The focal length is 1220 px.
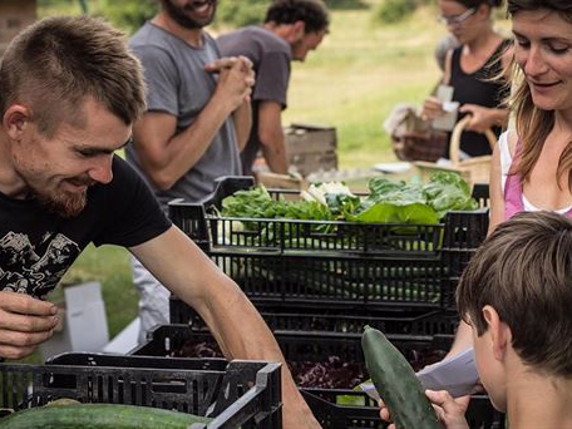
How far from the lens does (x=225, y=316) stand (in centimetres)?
334

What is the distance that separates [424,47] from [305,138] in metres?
16.6

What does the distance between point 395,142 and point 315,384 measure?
4272mm

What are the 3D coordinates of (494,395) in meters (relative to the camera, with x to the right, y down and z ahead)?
(0.44, 0.38, 2.57)

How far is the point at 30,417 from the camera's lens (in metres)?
2.53

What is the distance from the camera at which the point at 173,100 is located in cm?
531

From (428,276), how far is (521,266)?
4.95 feet

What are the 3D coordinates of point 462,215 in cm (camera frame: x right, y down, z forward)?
(57, 0, 396)

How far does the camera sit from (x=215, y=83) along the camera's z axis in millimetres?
5562

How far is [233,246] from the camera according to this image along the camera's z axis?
13.6 ft

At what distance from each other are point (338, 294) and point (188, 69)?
5.66ft

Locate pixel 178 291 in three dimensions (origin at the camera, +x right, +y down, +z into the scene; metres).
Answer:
(-0.30, 0.22, 3.43)

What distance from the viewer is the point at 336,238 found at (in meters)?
4.12

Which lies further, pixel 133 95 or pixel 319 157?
pixel 319 157

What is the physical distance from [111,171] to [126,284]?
284 inches

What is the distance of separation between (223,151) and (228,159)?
71 millimetres

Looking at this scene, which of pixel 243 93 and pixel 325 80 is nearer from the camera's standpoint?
pixel 243 93

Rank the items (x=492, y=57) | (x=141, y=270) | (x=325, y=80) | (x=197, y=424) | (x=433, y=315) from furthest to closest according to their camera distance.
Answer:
(x=325, y=80) > (x=492, y=57) > (x=141, y=270) > (x=433, y=315) > (x=197, y=424)

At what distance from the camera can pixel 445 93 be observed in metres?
7.33

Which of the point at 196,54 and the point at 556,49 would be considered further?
the point at 196,54

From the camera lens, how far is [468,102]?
7187mm

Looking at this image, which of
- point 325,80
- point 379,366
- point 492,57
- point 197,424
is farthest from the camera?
point 325,80

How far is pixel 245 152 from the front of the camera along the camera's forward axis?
22.8 feet
